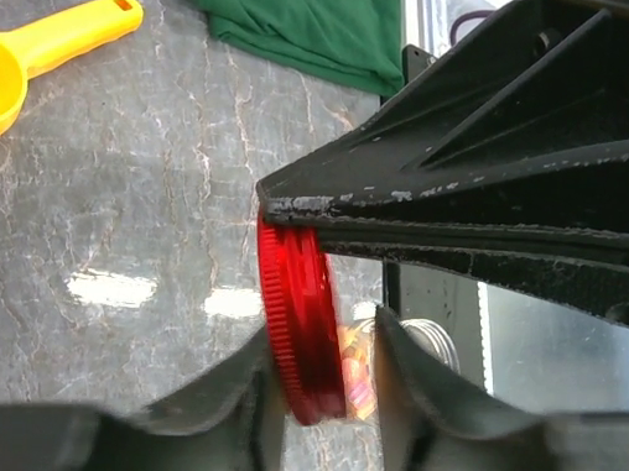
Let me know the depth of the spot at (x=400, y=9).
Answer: 57.5 centimeters.
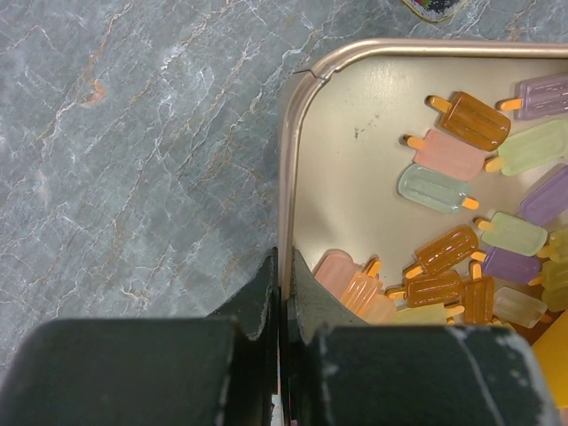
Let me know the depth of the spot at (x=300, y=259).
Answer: 13.2 centimeters.
